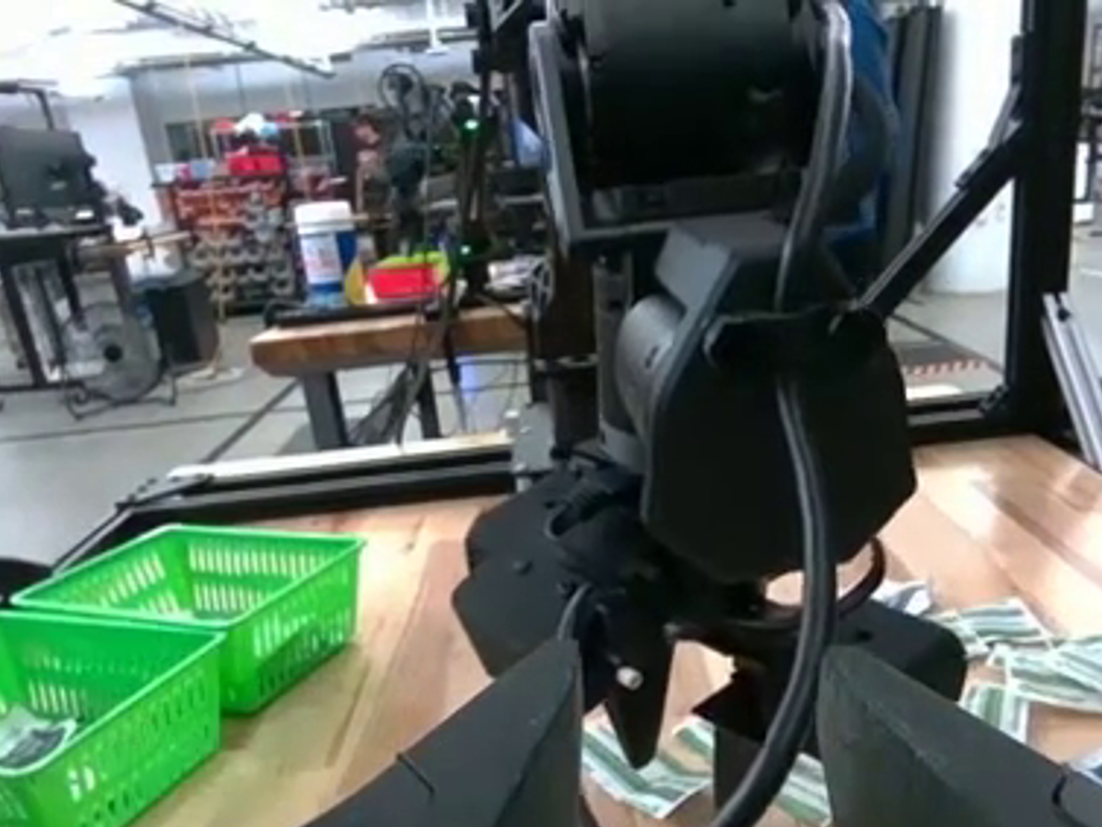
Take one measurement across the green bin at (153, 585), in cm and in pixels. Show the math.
Physical span ≈ 16.8 cm
Edges: (18, 605), (350, 628)
Span in the image = √((350 − 18)² + (628 − 605)²) = 333 px
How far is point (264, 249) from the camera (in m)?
4.652
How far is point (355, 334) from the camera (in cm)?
181.8
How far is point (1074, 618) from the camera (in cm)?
48.9
